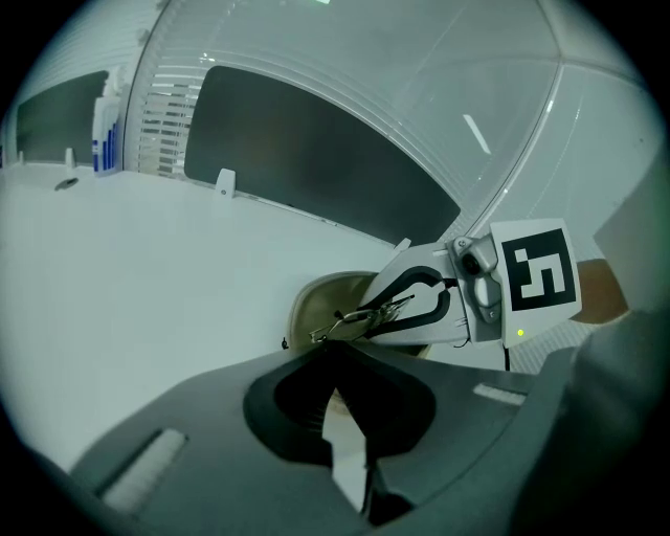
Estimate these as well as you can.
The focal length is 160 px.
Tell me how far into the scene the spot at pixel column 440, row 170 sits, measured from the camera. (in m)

0.385 m.

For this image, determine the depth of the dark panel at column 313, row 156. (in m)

0.284 m.

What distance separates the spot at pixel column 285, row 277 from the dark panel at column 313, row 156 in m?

0.250 m.

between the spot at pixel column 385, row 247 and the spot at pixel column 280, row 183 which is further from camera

The spot at pixel column 385, row 247.

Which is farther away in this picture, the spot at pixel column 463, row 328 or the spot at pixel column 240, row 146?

The spot at pixel column 240, row 146.

